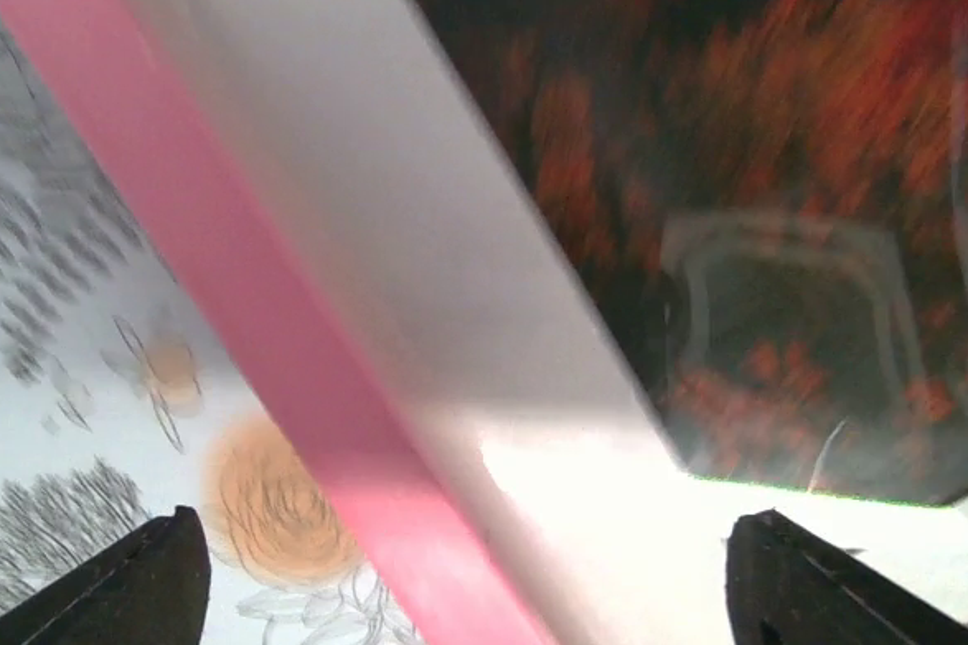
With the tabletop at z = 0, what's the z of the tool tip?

64 millimeters

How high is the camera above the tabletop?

155 millimeters

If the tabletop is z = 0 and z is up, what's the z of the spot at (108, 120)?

26 millimeters

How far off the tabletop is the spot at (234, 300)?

25 millimeters

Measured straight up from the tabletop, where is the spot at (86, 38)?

26 millimeters

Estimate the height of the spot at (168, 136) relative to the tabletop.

26 millimeters

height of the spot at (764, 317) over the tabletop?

0 millimeters

